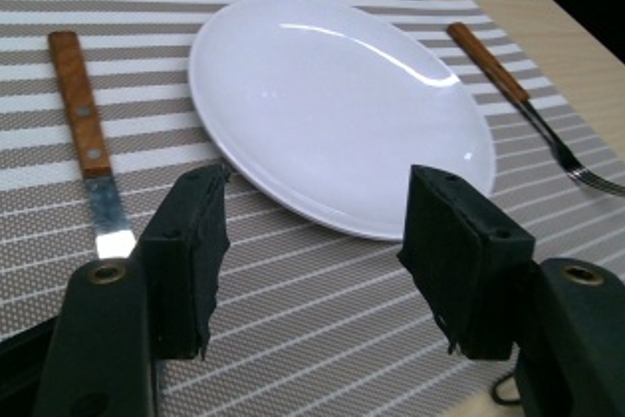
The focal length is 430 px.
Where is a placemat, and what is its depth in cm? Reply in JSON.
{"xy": [326, 348], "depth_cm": 18.9}
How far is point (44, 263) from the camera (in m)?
0.174
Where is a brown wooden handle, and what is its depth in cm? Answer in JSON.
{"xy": [66, 54], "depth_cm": 23.0}
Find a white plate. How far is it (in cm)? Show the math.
Position in the image: (332, 104)
Opposite edges: (195, 44), (488, 190)
Size in pixels = √((488 - 195)² + (190 - 44)²) = 327 px
Actual size ≈ 19.4 cm
Depth = focal length × actual size / size in pixels = 430 × 19.4 / 327 = 25.5 cm
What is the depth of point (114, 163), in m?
0.211
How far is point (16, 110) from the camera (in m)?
0.212
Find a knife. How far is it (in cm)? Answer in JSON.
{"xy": [114, 233], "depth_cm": 18.6}
